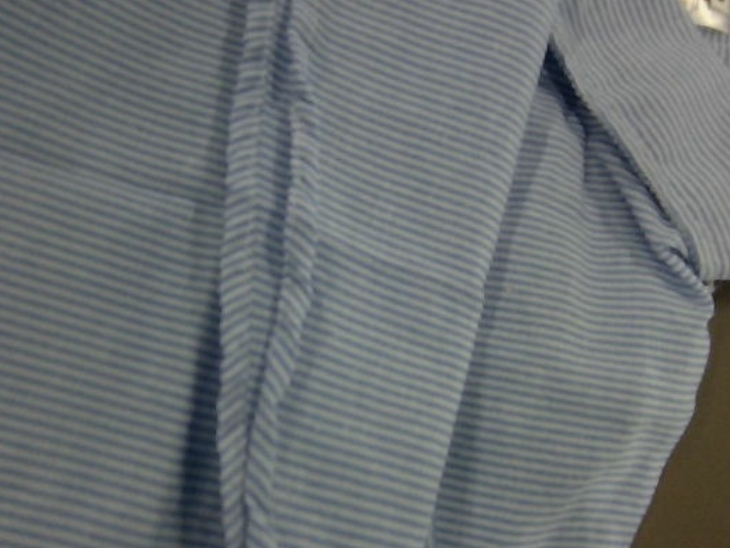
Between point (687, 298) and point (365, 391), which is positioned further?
point (687, 298)

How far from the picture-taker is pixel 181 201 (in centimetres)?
15.3

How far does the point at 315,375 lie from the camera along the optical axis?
149mm

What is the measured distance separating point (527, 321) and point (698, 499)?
75 mm

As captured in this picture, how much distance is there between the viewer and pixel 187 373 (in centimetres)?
14.5

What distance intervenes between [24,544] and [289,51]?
0.125 metres

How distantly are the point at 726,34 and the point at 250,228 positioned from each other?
0.168 metres

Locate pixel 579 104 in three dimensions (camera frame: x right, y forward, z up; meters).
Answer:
(0.063, 0.190, 0.050)

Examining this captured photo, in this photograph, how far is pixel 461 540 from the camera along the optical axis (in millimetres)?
154

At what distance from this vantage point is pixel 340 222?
0.158m

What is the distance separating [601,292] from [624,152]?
43 mm

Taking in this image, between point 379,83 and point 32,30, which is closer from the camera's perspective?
point 32,30

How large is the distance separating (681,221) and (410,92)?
0.275 feet

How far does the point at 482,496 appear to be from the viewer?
156 millimetres

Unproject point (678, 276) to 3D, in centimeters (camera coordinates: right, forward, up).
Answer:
(8.7, 17.6, -0.1)

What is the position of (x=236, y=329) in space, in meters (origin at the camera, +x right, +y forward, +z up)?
(-0.029, 0.148, -0.013)

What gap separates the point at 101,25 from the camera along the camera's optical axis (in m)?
0.156

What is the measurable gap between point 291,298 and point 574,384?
0.075 meters

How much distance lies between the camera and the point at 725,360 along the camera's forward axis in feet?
0.624

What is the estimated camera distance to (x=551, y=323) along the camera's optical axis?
16.6 cm
